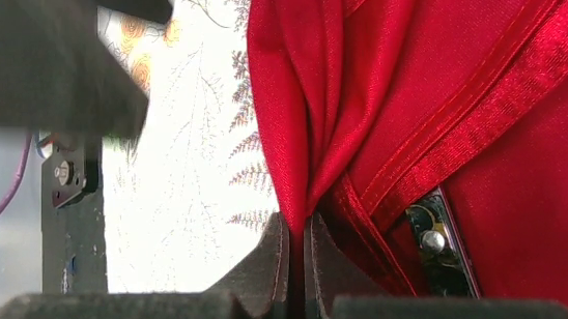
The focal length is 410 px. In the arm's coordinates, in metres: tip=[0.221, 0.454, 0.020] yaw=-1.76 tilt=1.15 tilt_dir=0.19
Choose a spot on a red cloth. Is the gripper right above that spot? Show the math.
Red cloth: pixel (454, 52)
Going straight down, the gripper lands at: (309, 222)
Offset right in the picture ≈ 0.060 m
Offset up in the picture ≈ 0.048 m
Picture right, in the arm's axes = (cos(yaw), sin(yaw)) = (cos(-1.76), sin(-1.76)) = (-0.188, -0.982)
Picture up, in the arm's axes = (-sin(yaw), cos(yaw)) = (0.982, -0.188)
Move = offset right × picture right + offset up × picture up = 0.060 × (-0.188, -0.982) + 0.048 × (0.982, -0.188) = (0.036, -0.068) m
Target = tip + move = (0.221, 0.454) + (0.036, -0.068) = (0.257, 0.386) m
Distance to move = √(0.036² + (-0.068)²) = 0.077 m
Lined up (within 0.02 m)? 0.077 ≥ 0.02, so no
